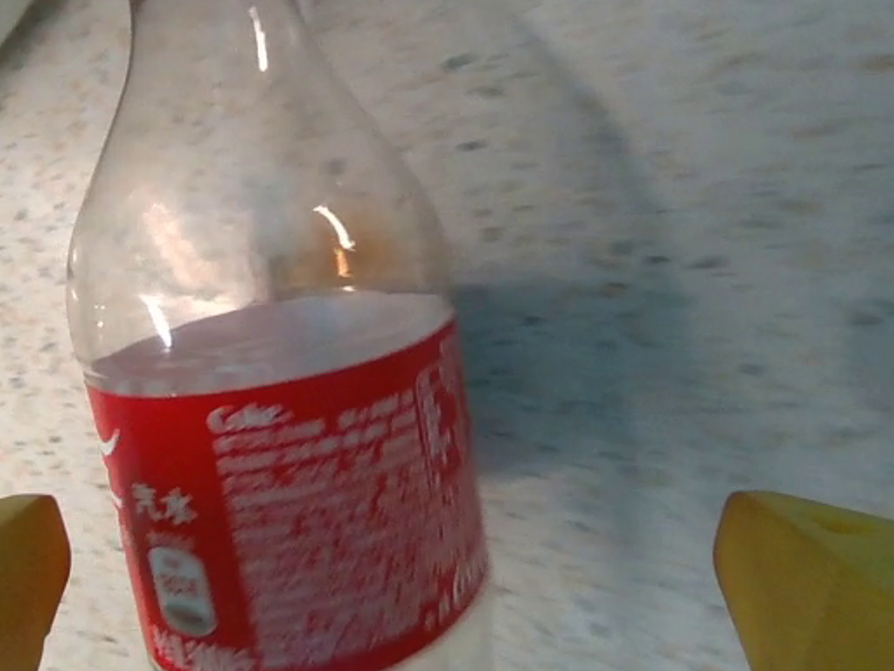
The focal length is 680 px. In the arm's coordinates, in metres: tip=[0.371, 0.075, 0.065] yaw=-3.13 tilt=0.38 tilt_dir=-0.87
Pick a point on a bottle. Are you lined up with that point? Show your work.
Bottle: at (347, 433)
Spot straight below the gripper: (389, 528)
Error right in the picture ~ -0.005 m
Error up in the picture ~ 0.014 m
Picture right, in the arm's axes = (cos(yaw), sin(yaw)) = (cos(-3.13), sin(-3.13)) = (-1.000, -0.012)
Picture up, in the arm's axes = (-sin(yaw), cos(yaw)) = (0.012, -1.000)
Move = error right * picture right + error up * picture up = -0.005 * (-1.000, -0.012) + 0.014 * (0.012, -1.000) = (0.005, -0.014) m
Goal = tip + move = (0.371, 0.075) + (0.005, -0.014) = (0.376, 0.061) m
Length of the move = sqrt(0.005**2 + (-0.014)**2) = 0.015 m
Lined up (within 0.02 m)? 0.015 < 0.02, so yes
